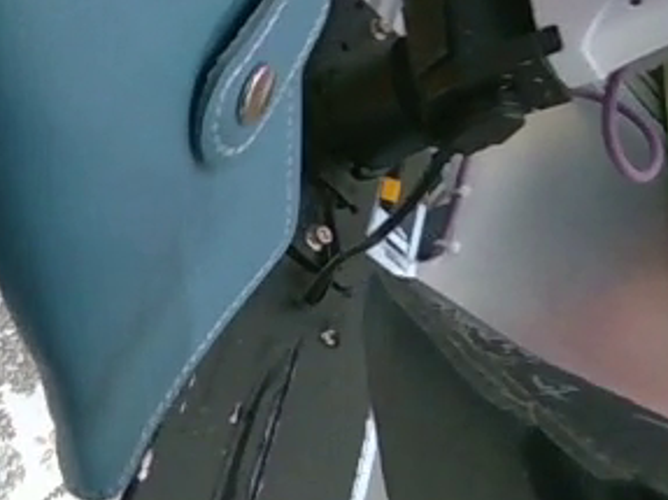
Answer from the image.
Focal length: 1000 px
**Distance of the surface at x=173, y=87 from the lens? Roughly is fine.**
13 centimeters

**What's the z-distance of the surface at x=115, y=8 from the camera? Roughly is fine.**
11 centimeters

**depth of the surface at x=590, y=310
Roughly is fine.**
75 centimeters

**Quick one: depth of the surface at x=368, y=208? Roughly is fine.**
58 centimeters

